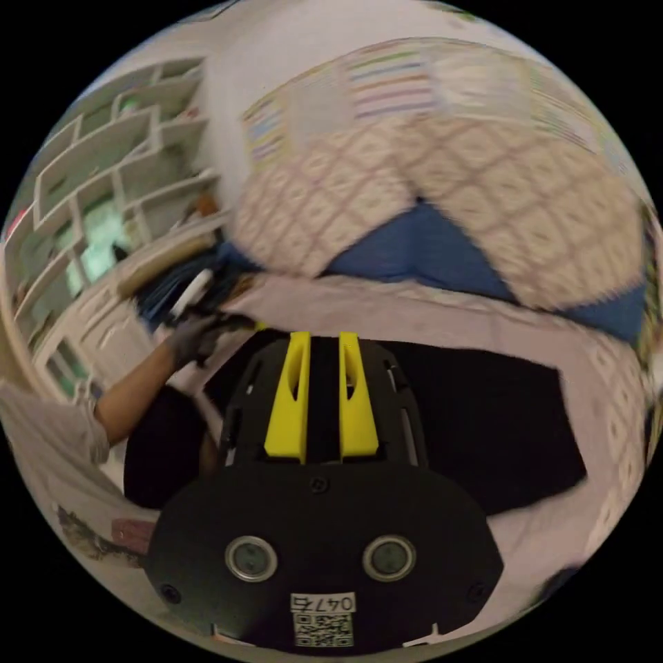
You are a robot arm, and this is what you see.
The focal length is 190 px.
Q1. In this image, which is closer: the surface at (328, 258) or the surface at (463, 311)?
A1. surface at (463, 311)

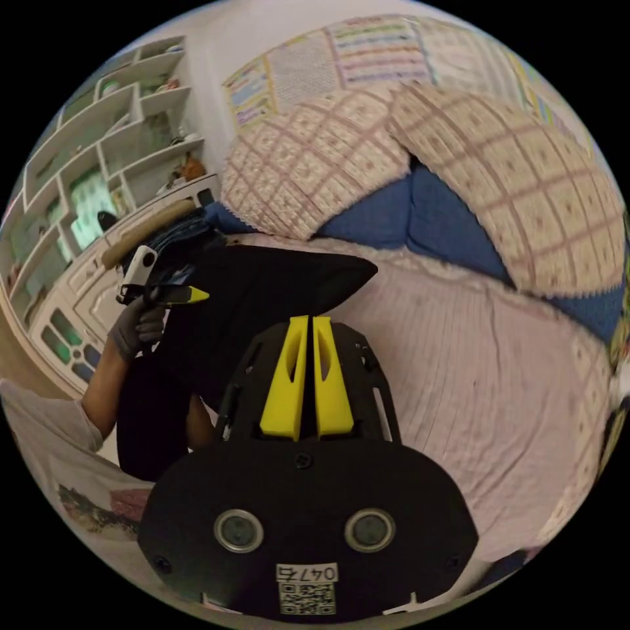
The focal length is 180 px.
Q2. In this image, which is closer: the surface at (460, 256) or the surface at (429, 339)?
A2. surface at (429, 339)

